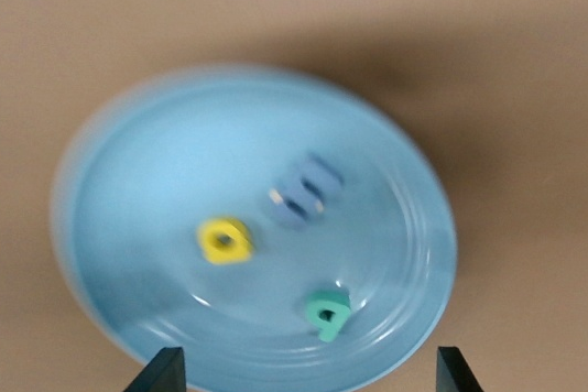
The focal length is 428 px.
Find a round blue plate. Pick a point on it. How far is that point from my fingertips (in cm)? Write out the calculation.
Where the fingertips would meet: pixel (312, 356), depth ≈ 16.4 cm
Round blue plate: pixel (149, 179), depth ≈ 21.8 cm
Forward = object depth − fingertip depth = 21.8 − 16.4 = 5.4 cm
Right of the fingertips ≈ -8.7 cm
Down from the fingertips ≈ -7.0 cm
Total distance = √(forward² + right² + down²) = √(5.4² + (-8.7)² + (-7.0)²) = 12.4 cm
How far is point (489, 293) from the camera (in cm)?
25.4
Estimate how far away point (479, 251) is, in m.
0.242
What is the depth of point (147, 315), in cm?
24.6
